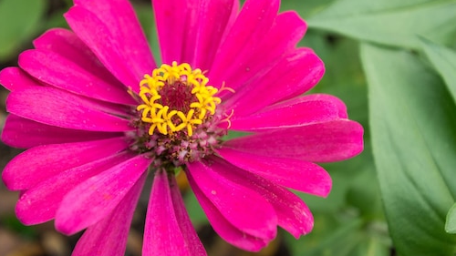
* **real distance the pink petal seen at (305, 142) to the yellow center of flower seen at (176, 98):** 3 cm.
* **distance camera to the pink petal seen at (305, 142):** 17 cm.
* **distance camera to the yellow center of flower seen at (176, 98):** 18 cm.
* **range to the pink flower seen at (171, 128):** 18 cm.
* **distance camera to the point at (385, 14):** 19 cm.
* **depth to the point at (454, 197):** 18 cm.
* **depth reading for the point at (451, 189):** 18 cm.
